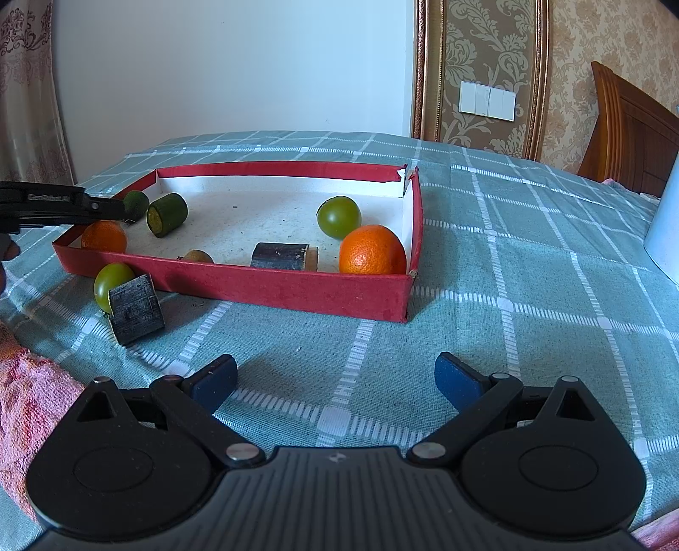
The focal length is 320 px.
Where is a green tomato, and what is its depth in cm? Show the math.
Position in the image: (339, 216)
Edges: (320, 230), (356, 203)
Apparent size = sqrt((356 - 320)^2 + (230 - 203)^2) = 45 px
Actual size ≈ 3.5 cm
Depth = focal length * actual size / apparent size = 320 * 3.5 / 45 = 24.9 cm
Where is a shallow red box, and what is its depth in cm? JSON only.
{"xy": [272, 293], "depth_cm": 18.2}
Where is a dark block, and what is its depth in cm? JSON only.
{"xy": [136, 310], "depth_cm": 15.7}
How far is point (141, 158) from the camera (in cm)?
55.9
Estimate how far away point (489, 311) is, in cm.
19.1
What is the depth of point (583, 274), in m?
0.224
